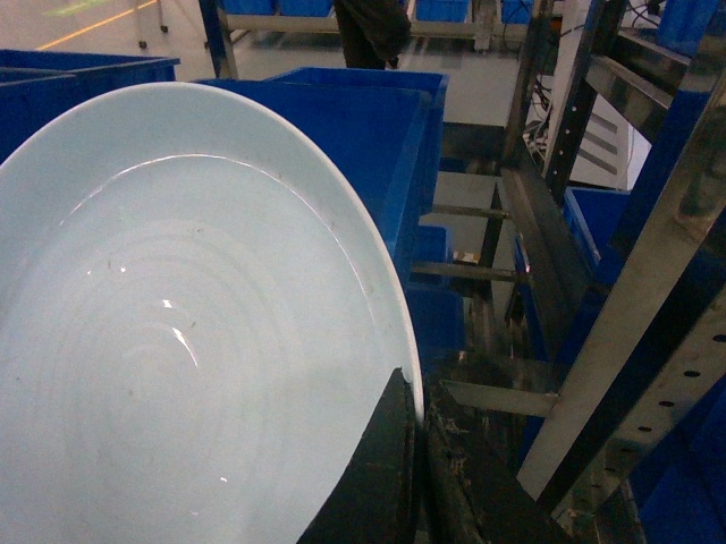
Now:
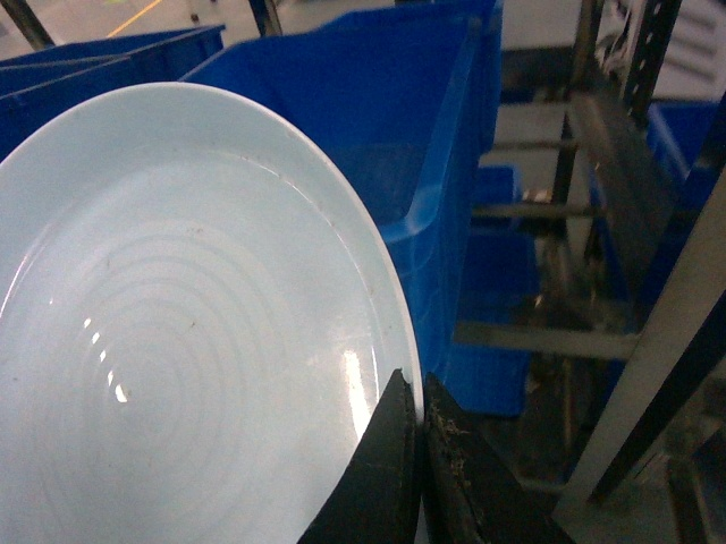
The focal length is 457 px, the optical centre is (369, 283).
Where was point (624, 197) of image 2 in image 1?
[545, 267]
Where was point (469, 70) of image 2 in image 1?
[419, 139]
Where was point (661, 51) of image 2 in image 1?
[577, 142]
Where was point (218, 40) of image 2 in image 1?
[170, 73]
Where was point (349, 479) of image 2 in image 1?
on the gripper
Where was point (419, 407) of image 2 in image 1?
on the gripper
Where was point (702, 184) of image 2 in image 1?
[614, 263]
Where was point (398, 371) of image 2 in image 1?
on the gripper
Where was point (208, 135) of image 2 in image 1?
moved
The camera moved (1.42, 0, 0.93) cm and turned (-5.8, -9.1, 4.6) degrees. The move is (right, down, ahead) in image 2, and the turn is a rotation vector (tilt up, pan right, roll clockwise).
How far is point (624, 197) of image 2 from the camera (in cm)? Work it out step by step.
Match in image 1: (545, 267)
Lens distortion: small
Corrected for the turn = (545, 267) rotated by (5.8, 9.1, -4.6) degrees = (633, 199)
Parallax in x = 633 - 624 = 9 px, too small to triangulate
Estimated depth ~ 57.0 cm
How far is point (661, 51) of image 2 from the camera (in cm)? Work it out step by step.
Match in image 1: (577, 142)
Lens distortion: small
Corrected for the turn = (577, 142) rotated by (5.8, 9.1, -4.6) degrees = (667, 52)
Parallax in x = 667 - 661 = 6 px, too small to triangulate
Estimated depth ~ 85.3 cm
